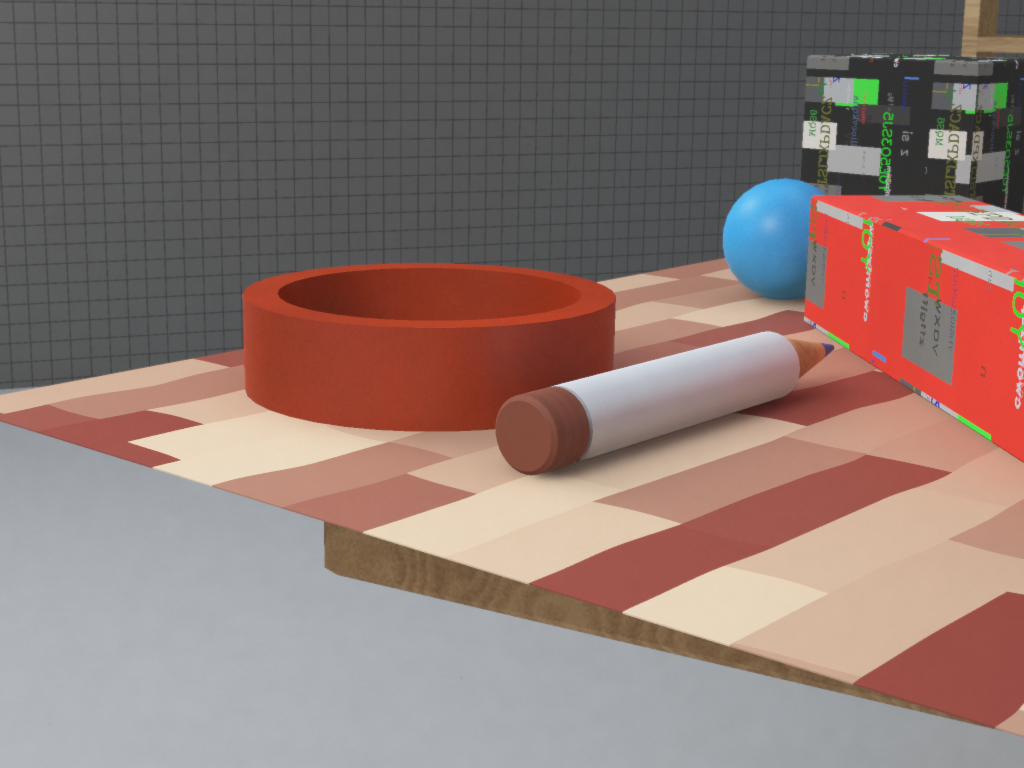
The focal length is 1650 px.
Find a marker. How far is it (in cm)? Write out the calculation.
Position in the image: (649, 399)
Endpoints: (654, 360), (676, 430)
Span in the image = √((676 - 654)² + (430 - 360)²) = 73 px
Physical span ≈ 1.6 cm
Depth = focal length · physical span / span in the image = 1650 · 1.6 / 73 = 36.2 cm
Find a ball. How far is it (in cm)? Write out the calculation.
Position in the image: (771, 238)
Endpoints: (758, 294), (780, 179)
Span in the image = √((780 - 758)² + (294 - 179)²) = 117 px
Physical span ≈ 3.8 cm
Depth = focal length · physical span / span in the image = 1650 · 3.8 / 117 = 53.6 cm
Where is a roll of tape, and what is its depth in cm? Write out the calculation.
Position in the image: (419, 355)
Endpoints: (244, 347), (613, 347)
Span in the image = 613 - 244 = 369 px
Physical span ≈ 8.9 cm
Depth = focal length · physical span / span in the image = 1650 · 8.9 / 369 = 39.8 cm
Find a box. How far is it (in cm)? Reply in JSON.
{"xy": [915, 126], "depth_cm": 63.2}
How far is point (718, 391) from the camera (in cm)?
37.7
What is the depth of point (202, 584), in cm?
204.9
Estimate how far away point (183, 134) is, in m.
3.07
